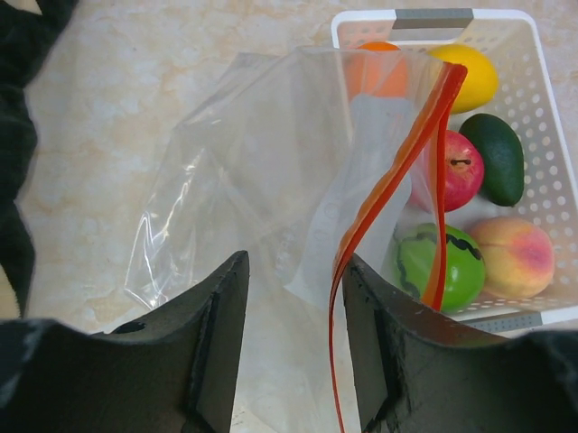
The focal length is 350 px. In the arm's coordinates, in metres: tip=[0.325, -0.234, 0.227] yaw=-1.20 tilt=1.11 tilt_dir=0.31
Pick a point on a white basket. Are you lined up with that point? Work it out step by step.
White basket: at (504, 35)
Where the gripper would land if it went straight down: (270, 284)
Gap right in the image ≈ 0.235 m
Gap up in the image ≈ 0.253 m
Image right, in the arm's axes = (cos(yaw), sin(yaw)) = (cos(-1.20), sin(-1.20)) = (0.362, -0.932)
Image up, in the arm's axes = (-sin(yaw), cos(yaw)) = (0.932, 0.362)
Move = gap right × image right + gap up × image up = 0.235 × (0.362, -0.932) + 0.253 × (0.932, 0.362) = (0.321, -0.127) m
New position = tip + move = (0.325, -0.234) + (0.321, -0.127) = (0.646, -0.361) m
Length of the move = √(0.321² + (-0.127)²) = 0.345 m
Lined up (within 0.02 m)? 0.345 ≥ 0.02, so no
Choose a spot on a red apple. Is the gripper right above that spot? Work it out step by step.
Red apple: at (464, 164)
Where the gripper would land if it went straight down: (270, 284)
Gap right in the image ≈ 0.172 m
Gap up in the image ≈ 0.106 m
Image right, in the arm's axes = (cos(yaw), sin(yaw)) = (cos(-1.20), sin(-1.20)) = (0.362, -0.932)
Image up, in the arm's axes = (-sin(yaw), cos(yaw)) = (0.932, 0.362)
Move = gap right × image right + gap up × image up = 0.172 × (0.362, -0.932) + 0.106 × (0.932, 0.362) = (0.161, -0.122) m
New position = tip + move = (0.325, -0.234) + (0.161, -0.122) = (0.486, -0.356) m
Length of the move = √(0.161² + (-0.122)²) = 0.202 m
Lined up (within 0.02 m)? 0.202 ≥ 0.02, so no
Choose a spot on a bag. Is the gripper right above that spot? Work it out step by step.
Bag: at (285, 170)
Where the gripper would land if it went straight down: (270, 284)
Gap right in the image ≈ 0.013 m
Gap up in the image ≈ 0.117 m
Image right, in the arm's axes = (cos(yaw), sin(yaw)) = (cos(-1.20), sin(-1.20)) = (0.362, -0.932)
Image up, in the arm's axes = (-sin(yaw), cos(yaw)) = (0.932, 0.362)
Move = gap right × image right + gap up × image up = 0.013 × (0.362, -0.932) + 0.117 × (0.932, 0.362) = (0.114, 0.030) m
New position = tip + move = (0.325, -0.234) + (0.114, 0.030) = (0.439, -0.204) m
Length of the move = √(0.114² + 0.030²) = 0.118 m
Lined up (within 0.02 m)? 0.118 ≥ 0.02, so no
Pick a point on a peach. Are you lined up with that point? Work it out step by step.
Peach: at (517, 250)
Where the gripper would land if it went straight down: (270, 284)
Gap right in the image ≈ 0.218 m
Gap up in the image ≈ 0.029 m
Image right, in the arm's axes = (cos(yaw), sin(yaw)) = (cos(-1.20), sin(-1.20)) = (0.362, -0.932)
Image up, in the arm's axes = (-sin(yaw), cos(yaw)) = (0.932, 0.362)
Move = gap right × image right + gap up × image up = 0.218 × (0.362, -0.932) + 0.029 × (0.932, 0.362) = (0.106, -0.193) m
New position = tip + move = (0.325, -0.234) + (0.106, -0.193) = (0.431, -0.427) m
Length of the move = √(0.106² + (-0.193)²) = 0.220 m
Lined up (within 0.02 m)? 0.220 ≥ 0.02, so no
